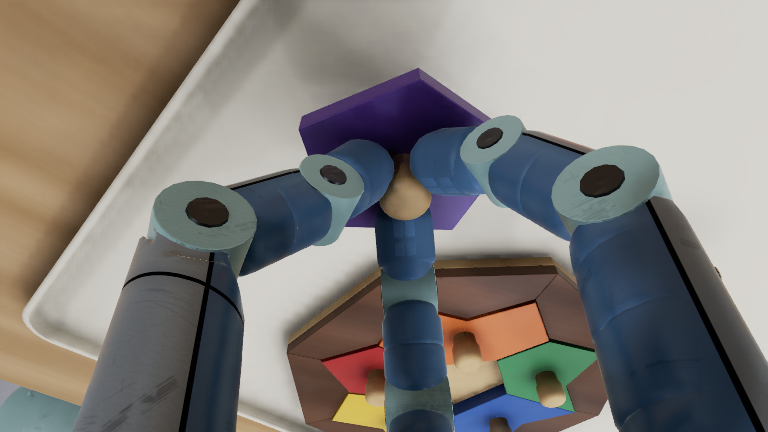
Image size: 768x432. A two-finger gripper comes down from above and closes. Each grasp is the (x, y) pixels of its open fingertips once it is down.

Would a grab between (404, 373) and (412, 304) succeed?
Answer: No

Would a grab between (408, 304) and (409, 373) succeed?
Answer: No

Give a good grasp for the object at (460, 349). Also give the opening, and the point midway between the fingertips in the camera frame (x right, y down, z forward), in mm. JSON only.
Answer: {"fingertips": [[430, 345], [499, 336]], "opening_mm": 37, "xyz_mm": [44, 67, 245]}

